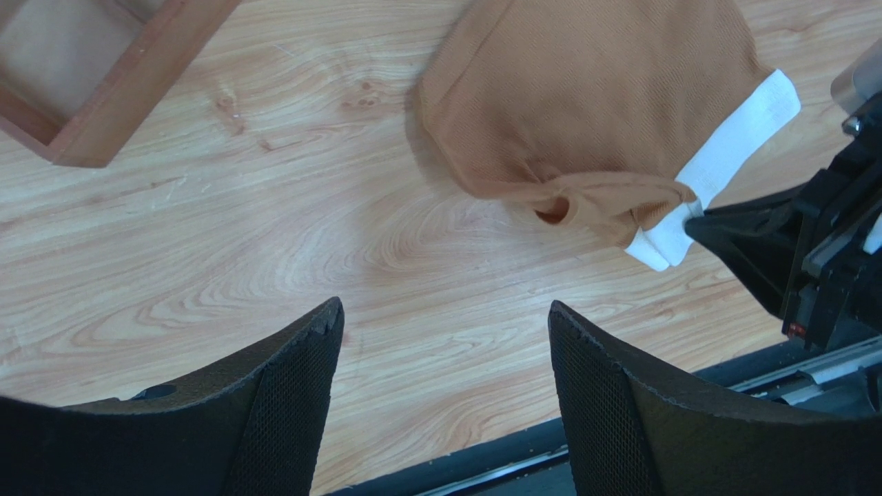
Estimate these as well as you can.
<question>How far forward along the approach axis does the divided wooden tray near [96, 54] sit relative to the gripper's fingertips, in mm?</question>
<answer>187</answer>
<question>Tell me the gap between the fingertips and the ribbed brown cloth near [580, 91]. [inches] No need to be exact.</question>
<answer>10</answer>
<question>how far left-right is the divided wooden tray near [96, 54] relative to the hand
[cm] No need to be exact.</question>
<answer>left 22</answer>
